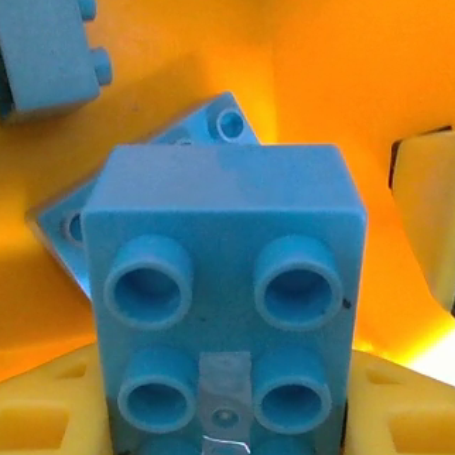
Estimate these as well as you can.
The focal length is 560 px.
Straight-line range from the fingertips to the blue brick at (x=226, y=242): 42 millimetres.
